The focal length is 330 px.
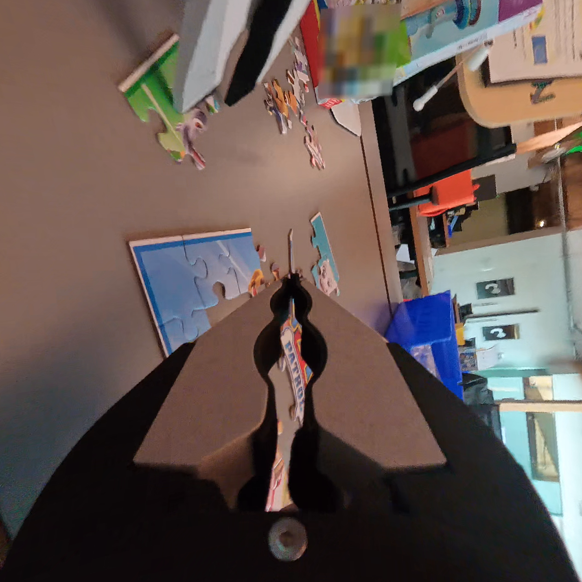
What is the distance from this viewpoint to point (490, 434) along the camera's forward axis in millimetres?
68

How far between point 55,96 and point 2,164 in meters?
0.04

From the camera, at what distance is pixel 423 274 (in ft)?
5.81

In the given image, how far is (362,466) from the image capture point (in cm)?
6.3

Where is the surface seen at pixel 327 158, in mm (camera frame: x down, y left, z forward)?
(-154, -44, 400)

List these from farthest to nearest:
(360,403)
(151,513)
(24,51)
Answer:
(24,51) → (360,403) → (151,513)

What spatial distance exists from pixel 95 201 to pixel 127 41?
0.08 metres

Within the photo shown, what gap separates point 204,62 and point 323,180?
23.3 cm

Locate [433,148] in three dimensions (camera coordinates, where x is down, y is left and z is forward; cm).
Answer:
(-59.2, -60.8, 143.5)

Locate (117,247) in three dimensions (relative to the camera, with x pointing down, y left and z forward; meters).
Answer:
(-0.017, 0.071, 0.136)

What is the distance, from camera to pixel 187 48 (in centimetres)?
15.2

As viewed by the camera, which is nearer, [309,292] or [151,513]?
[151,513]

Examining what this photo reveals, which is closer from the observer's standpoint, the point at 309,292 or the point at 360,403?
the point at 360,403

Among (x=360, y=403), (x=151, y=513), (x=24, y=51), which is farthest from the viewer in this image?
(x=24, y=51)

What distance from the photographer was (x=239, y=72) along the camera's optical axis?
0.20 metres

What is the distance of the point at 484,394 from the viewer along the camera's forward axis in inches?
144.20

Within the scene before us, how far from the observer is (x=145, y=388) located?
78mm

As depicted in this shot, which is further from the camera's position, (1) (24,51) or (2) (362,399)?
(1) (24,51)

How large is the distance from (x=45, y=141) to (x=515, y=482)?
0.544ft

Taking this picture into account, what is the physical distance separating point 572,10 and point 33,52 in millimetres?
588

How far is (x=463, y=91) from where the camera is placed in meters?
0.40

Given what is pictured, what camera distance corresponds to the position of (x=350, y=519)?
0.05 metres

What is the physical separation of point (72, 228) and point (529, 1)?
1.322 feet
